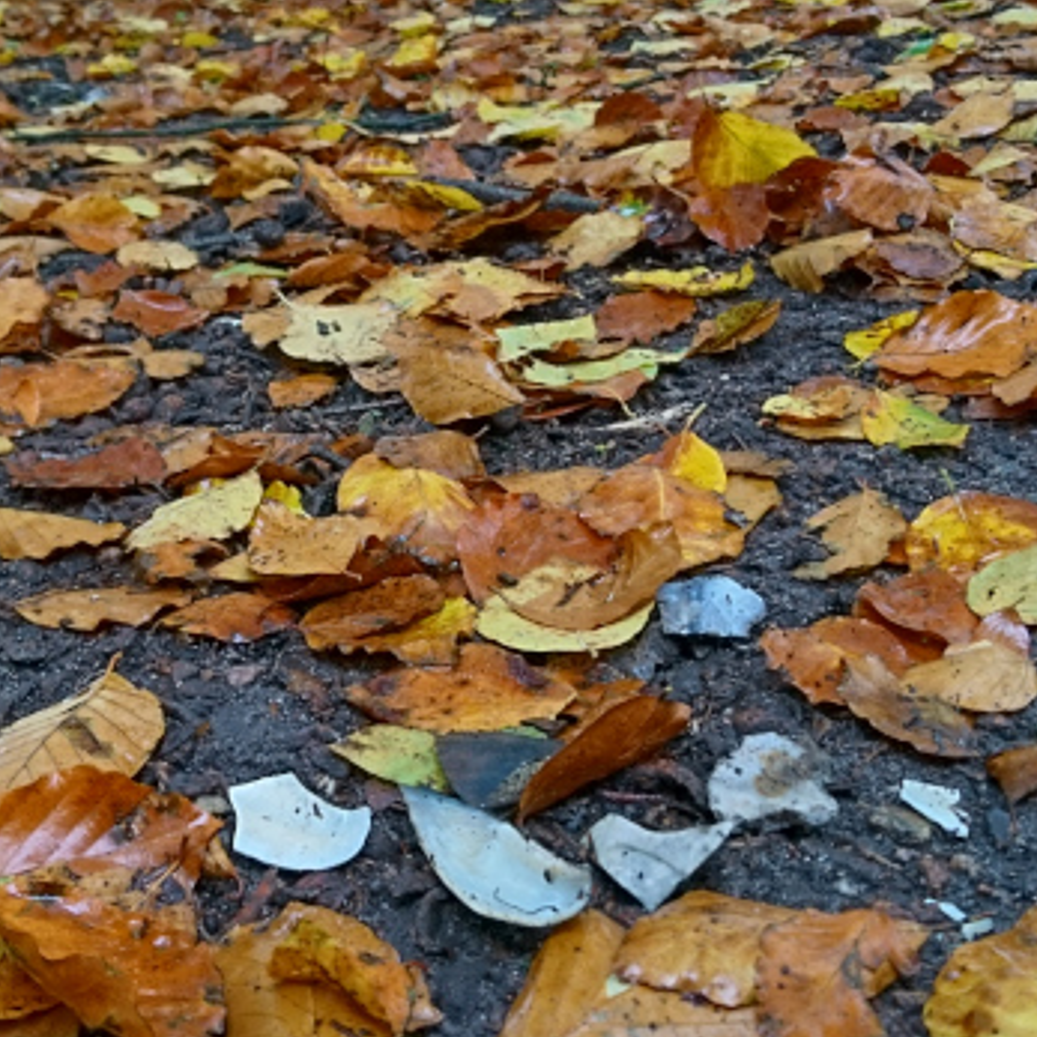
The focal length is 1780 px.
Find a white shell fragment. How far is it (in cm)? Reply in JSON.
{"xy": [494, 865], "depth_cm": 37.1}
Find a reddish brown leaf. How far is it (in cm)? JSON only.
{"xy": [73, 835], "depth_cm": 38.8}
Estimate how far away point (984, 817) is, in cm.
38.0
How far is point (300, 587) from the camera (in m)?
0.467
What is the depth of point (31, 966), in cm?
34.7
